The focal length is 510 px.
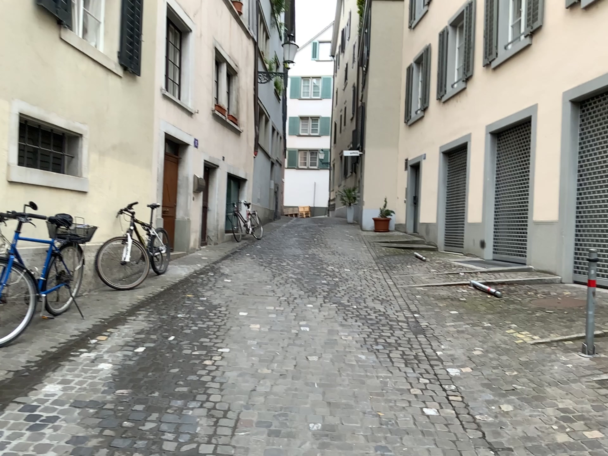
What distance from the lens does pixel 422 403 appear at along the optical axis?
3262 millimetres

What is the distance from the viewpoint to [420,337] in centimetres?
470

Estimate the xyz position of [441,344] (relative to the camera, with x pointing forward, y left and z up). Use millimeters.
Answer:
(4484, -1264, -1029)

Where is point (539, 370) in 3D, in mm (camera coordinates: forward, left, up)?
(3793, -1800, -1067)

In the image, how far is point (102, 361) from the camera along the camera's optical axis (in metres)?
3.78

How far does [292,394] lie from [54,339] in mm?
2156

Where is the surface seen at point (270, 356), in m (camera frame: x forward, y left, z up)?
(4.05, 0.23, -1.02)

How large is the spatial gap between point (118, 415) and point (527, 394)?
2617 millimetres

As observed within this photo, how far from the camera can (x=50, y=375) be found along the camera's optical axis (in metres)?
3.46

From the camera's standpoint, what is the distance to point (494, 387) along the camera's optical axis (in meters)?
3.53

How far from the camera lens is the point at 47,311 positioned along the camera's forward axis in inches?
193

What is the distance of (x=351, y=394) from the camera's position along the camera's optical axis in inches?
133

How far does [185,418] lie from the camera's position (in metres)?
2.93

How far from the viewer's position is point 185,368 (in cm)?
371
